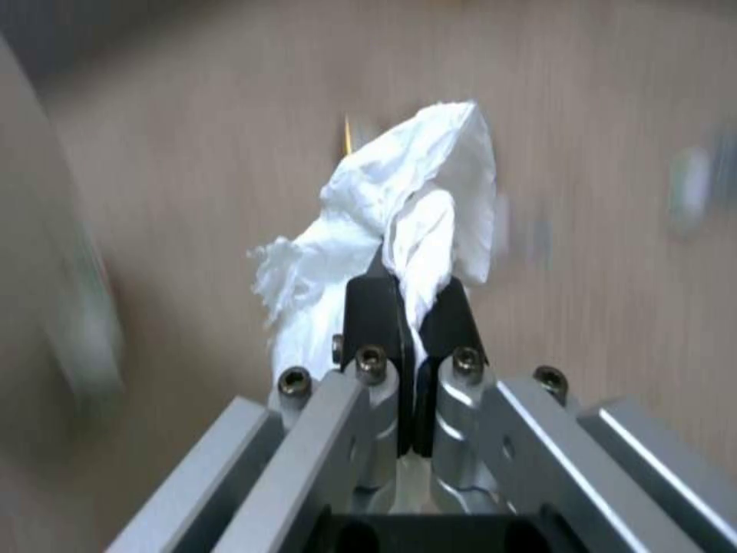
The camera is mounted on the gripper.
Give me the range from the camera to point (x=90, y=475). Answer: Roughly 26.5 centimeters.
dist point (x=617, y=193) to point (x=90, y=475)? Answer: Roughly 51.9 centimeters.
Relative to the camera, is point (x=497, y=77) farther off than point (x=654, y=349)? Write 1 for yes and 0 for no. Answer: 1
Determine whether point (x=617, y=193) is positioned farther from the camera than point (x=301, y=87). Write 1 for yes and 0 for no. Answer: 0
Point (x=43, y=64) or point (x=730, y=107), farther from camera? Answer: Point (x=43, y=64).
Now find how far point (x=497, y=77) is from point (x=730, y=107). Answer: Roughly 29.9 centimeters.
Now find how far point (x=301, y=87) is from point (x=43, y=64). Answer: Roughly 40.0 centimeters.
